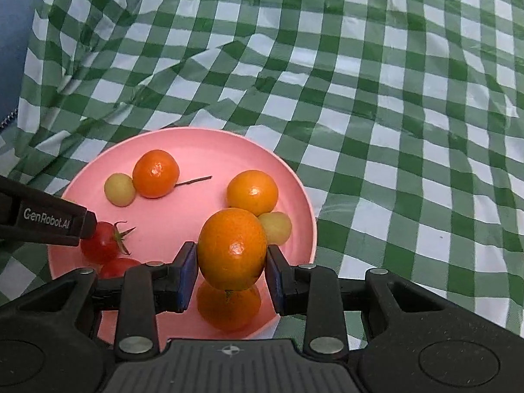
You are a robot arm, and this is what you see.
[INFO] the orange fruit near (231, 245) width estimate (cm): 3
[INFO] the pink plate depth value (cm): 25
[INFO] depth reading for the green-and-white checked cloth (cm): 38
[INFO] the orange fruit near (231, 245) observed depth (cm): 13
